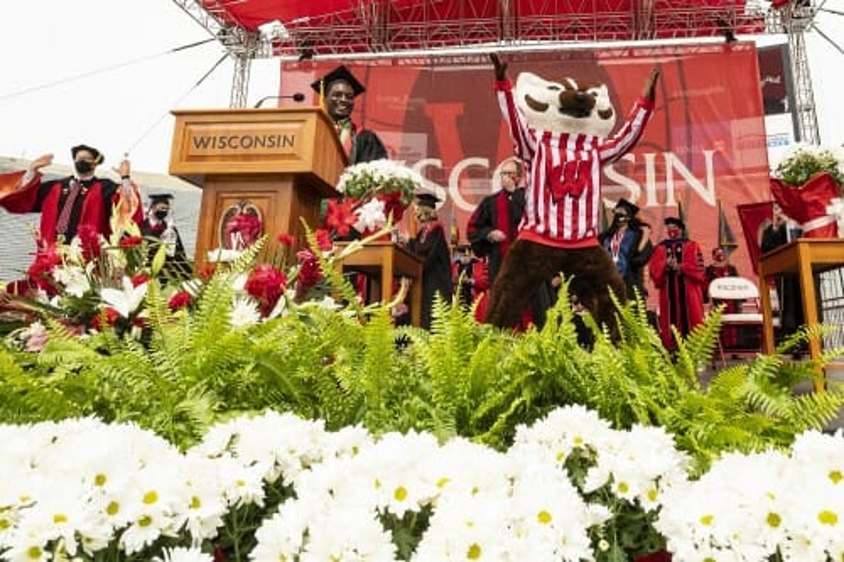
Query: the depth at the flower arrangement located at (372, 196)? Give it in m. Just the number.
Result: 4.47
